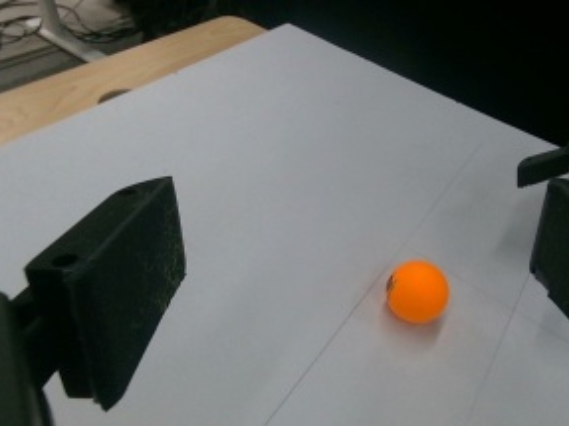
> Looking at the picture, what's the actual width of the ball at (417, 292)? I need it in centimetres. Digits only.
3.8
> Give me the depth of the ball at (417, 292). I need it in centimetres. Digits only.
26.3
